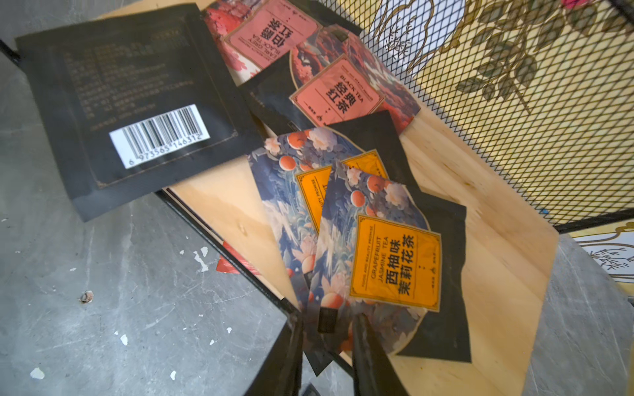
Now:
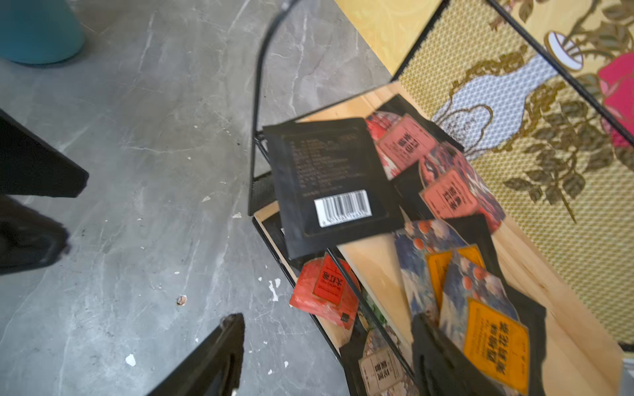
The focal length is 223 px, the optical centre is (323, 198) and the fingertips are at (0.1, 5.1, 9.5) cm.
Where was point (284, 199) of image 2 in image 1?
[60, 141]
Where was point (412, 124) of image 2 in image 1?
[281, 6]
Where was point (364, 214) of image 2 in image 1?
[197, 138]
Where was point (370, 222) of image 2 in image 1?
[208, 147]
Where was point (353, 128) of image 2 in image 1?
[176, 20]
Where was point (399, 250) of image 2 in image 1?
[257, 177]
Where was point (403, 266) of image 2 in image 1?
[265, 196]
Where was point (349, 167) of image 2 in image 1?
[167, 75]
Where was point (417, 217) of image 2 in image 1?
[290, 130]
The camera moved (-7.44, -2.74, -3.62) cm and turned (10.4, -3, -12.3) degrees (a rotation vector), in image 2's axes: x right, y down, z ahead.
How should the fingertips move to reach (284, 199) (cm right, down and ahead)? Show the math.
Match in image 1: (60, 141)
Lens distortion: small
Without the rotation = (60, 141) rotated by (-10.4, 3, 12.3) degrees = (109, 137)
Shift in x = 109 - 284 = -175 px
Pixels from centre = 109 - 323 = -214 px
Depth = (focal length * move right - pixels from centre * move ahead) / shift = (223 * (-7.44) - (-214) * (-3.62)) / (-175) = (-1659.12 - 774.68) / (-175) = -2433.8 / (-175) = 13.9 cm
Right of the camera = (x - centre x) * depth / focal length = (284 - 323) * 13.9 / 223 = -2.4 cm
Down from the camera = (y - centre y) * depth / focal length = (199 - 198) * 13.9 / 223 = 0.1 cm
From the fingertips = (right, down, depth) - fingertips = (-2.4, 0.1, 13.9) - (0.1, 5.1, 9.5) = (-2.5, -5.0, 4.4) cm
Would the fingertips close on that exact spot? no
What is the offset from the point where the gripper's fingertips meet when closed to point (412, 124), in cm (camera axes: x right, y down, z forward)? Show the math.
Match in image 1: (281, 6)
Lens distortion: small
Without the rotation = (281, 6) rotated by (-10.4, 3, 12.3) degrees = (330, 65)
Shift in x = 330 - 412 = -82 px
Pixels from centre = 330 - 323 = 7 px
Depth = (focal length * move right - pixels from centre * move ahead) / shift = (223 * (-7.44) - 7 * (-3.62)) / (-82) = (-1659.12 - (-25.34)) / (-82) = -1633.78 / (-82) = 19.9 cm
Right of the camera: about 7.9 cm
Down from the camera: about -6.2 cm
From the fingertips = (right, down, depth) - fingertips = (7.9, -6.2, 19.9) - (0.1, 5.1, 9.5) = (7.8, -11.3, 10.4) cm
Would the fingertips close on that exact spot? no
